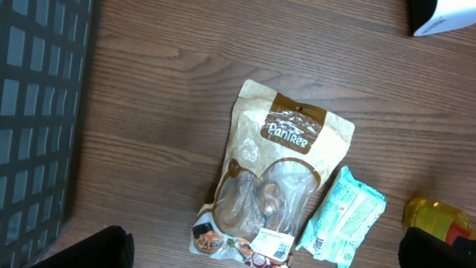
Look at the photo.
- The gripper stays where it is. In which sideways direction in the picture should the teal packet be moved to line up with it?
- Left
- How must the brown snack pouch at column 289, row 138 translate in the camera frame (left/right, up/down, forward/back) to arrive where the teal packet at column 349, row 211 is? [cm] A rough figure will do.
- 8 cm right / 9 cm down / 0 cm forward
